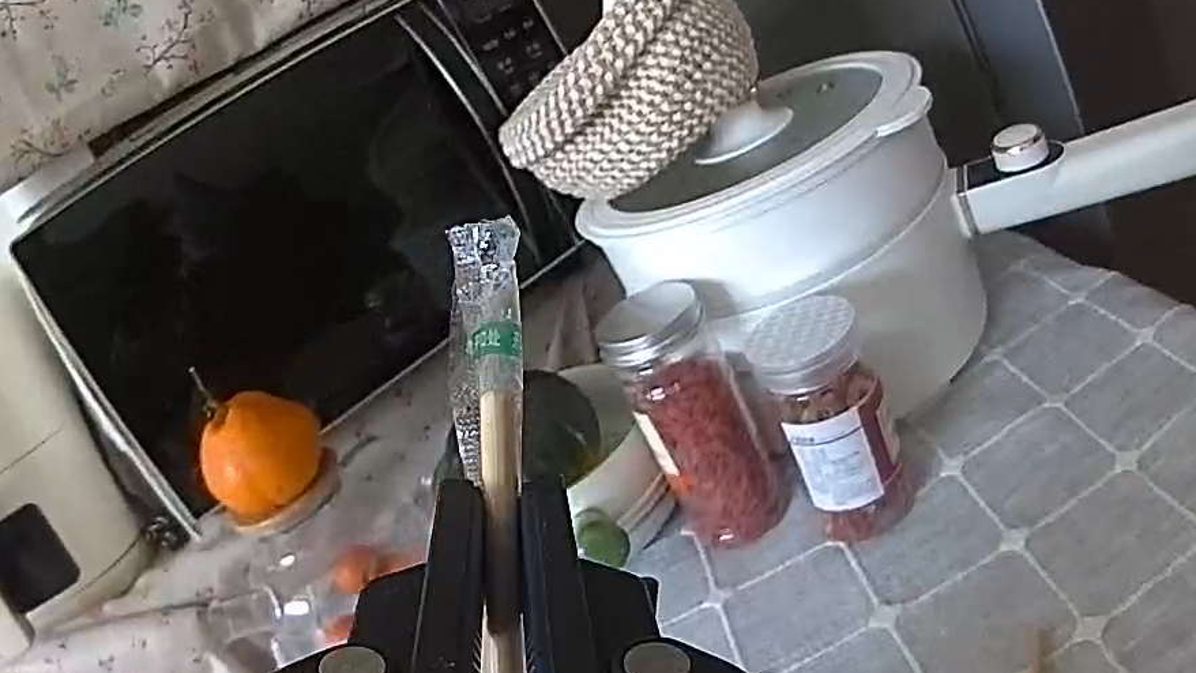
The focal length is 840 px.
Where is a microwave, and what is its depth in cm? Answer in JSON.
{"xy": [262, 236], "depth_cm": 57.1}
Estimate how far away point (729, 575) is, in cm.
42.5
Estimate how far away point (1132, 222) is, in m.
0.529
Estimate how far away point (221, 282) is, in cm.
56.0
